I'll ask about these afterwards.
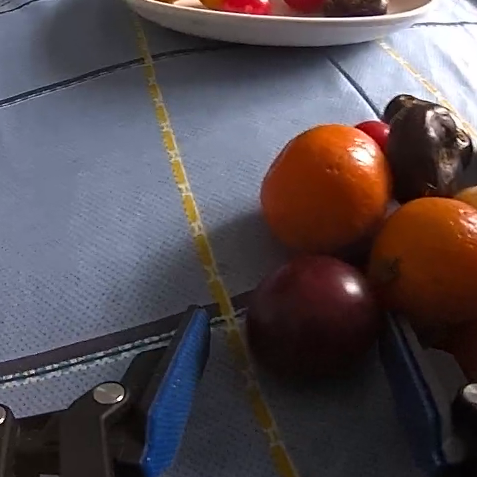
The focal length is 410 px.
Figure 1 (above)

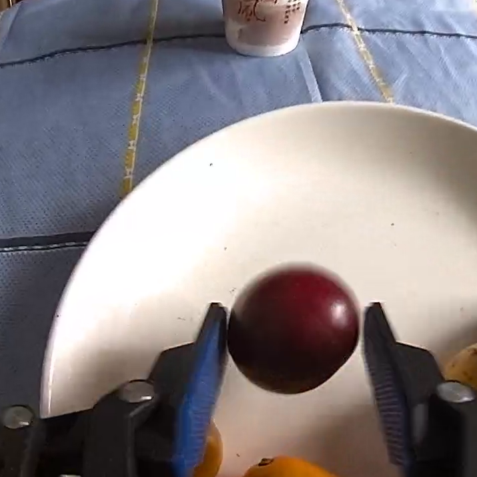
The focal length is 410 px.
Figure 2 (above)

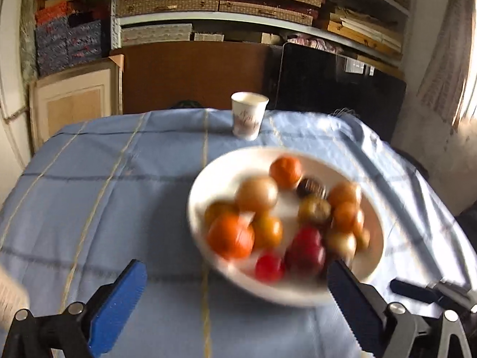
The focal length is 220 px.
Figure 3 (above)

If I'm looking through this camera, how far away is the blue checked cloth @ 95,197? 0.284 metres
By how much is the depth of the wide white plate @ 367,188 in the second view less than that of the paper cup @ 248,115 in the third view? 0.214 metres
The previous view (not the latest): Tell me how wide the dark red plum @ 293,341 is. 0.039 metres
